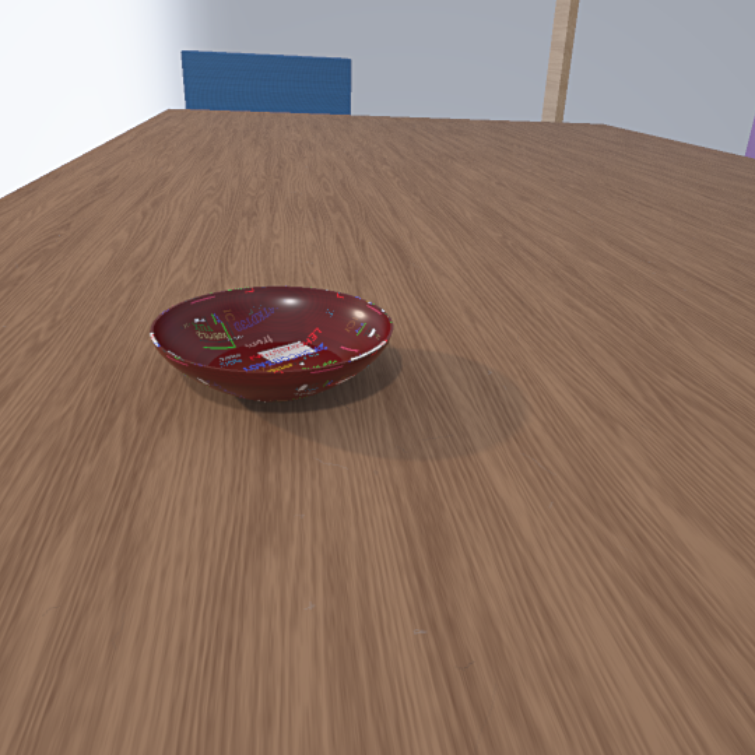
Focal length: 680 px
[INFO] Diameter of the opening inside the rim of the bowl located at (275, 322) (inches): 4 inches
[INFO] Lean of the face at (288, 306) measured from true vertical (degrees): 40 degrees
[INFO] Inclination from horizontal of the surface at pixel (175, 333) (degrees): 50 degrees
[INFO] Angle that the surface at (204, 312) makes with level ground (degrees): 55 degrees
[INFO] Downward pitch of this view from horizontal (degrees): 25 degrees
